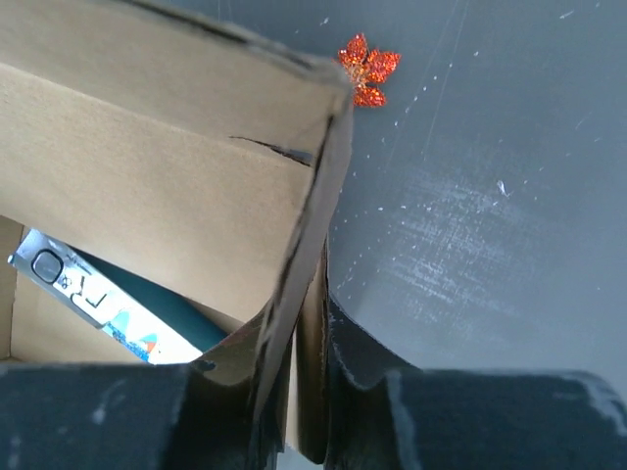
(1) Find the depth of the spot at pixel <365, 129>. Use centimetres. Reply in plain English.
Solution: The range from the camera to the spot at pixel <365, 129> is 26.0 centimetres.
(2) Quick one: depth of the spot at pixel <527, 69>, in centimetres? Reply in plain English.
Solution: The range from the camera to the spot at pixel <527, 69> is 23.4 centimetres.
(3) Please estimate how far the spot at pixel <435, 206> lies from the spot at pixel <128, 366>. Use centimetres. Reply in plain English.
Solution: The vector from the spot at pixel <435, 206> to the spot at pixel <128, 366> has a length of 25.6 centimetres.
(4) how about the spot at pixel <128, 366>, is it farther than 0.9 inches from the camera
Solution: yes
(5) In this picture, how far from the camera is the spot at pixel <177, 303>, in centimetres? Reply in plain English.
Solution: Seen from the camera, the spot at pixel <177, 303> lies at a depth of 30.4 centimetres.
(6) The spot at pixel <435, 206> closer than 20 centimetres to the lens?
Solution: no
